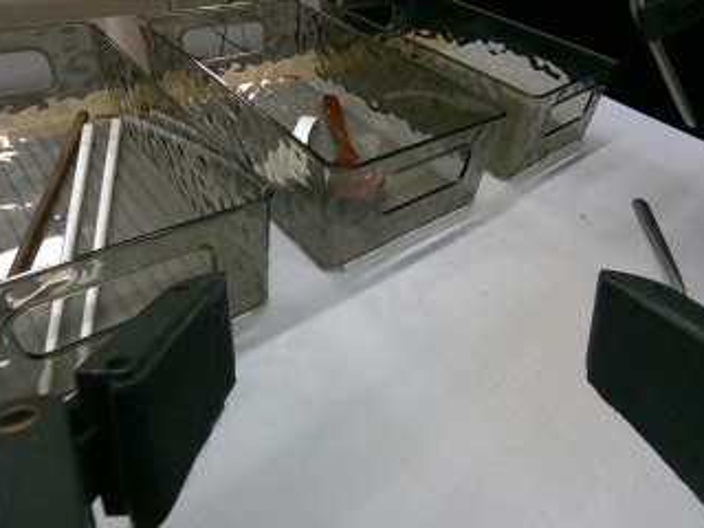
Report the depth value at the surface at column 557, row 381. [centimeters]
About 25.9 centimeters from the camera.
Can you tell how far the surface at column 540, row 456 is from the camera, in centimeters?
Close to 22.7 centimeters.
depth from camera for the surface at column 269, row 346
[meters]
Close to 0.258 meters.
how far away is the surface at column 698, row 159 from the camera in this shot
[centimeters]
The depth is 47.6 centimeters.
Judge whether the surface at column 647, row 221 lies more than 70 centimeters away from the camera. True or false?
False
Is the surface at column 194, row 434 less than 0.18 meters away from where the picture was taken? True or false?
True
